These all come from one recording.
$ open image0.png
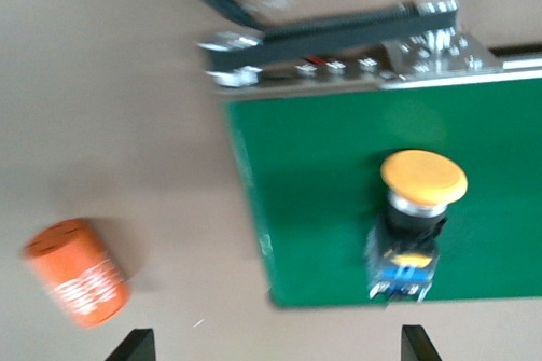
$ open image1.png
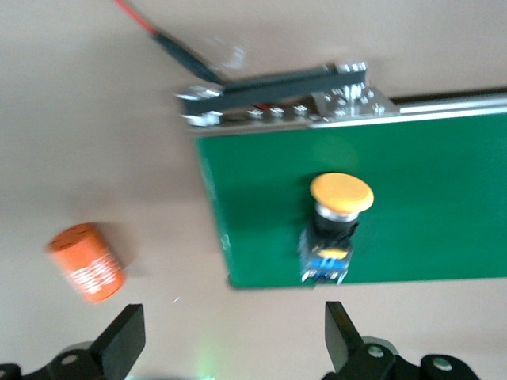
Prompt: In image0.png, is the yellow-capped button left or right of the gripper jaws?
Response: Right

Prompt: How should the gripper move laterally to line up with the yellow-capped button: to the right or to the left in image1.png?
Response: Right

